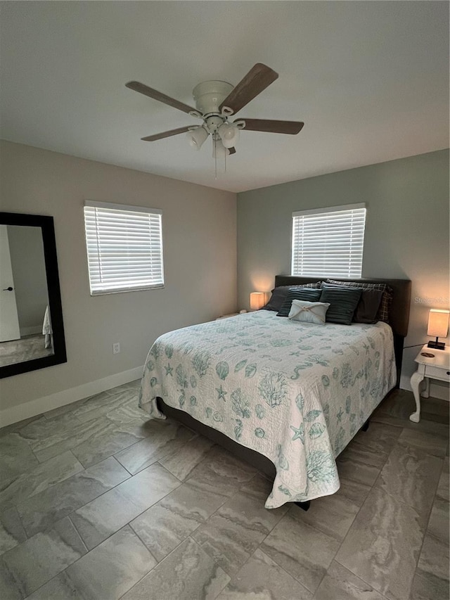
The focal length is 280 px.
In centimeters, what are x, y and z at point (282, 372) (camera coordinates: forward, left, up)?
(167, -35, -44)

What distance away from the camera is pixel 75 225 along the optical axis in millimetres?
2828

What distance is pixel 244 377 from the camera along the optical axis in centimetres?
177

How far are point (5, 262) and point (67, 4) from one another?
2080 mm

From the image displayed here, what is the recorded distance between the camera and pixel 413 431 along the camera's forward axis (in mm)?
2363

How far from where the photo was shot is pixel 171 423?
8.34 feet

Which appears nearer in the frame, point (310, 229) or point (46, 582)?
point (46, 582)

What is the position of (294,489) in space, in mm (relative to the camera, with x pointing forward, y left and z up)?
(1526, -386, -1046)

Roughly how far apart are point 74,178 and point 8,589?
301 cm

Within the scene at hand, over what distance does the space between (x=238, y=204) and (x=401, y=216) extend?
2351 millimetres

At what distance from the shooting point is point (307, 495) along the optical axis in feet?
5.16

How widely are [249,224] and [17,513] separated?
3.99 meters

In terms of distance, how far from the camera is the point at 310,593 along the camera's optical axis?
4.06ft

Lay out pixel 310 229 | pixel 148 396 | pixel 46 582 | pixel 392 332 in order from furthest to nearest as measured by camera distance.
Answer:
1. pixel 310 229
2. pixel 392 332
3. pixel 148 396
4. pixel 46 582

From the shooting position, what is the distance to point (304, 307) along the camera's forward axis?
2.95 meters

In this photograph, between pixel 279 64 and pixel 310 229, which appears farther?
pixel 310 229

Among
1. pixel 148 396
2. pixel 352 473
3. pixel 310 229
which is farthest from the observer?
pixel 310 229

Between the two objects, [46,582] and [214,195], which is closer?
[46,582]

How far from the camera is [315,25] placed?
1.25 m

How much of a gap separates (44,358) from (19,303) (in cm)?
58

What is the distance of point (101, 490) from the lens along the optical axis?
1.81 meters

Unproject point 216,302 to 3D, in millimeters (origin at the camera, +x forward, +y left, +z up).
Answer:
(4363, 138, -33)

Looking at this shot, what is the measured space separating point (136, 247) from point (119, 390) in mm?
1691
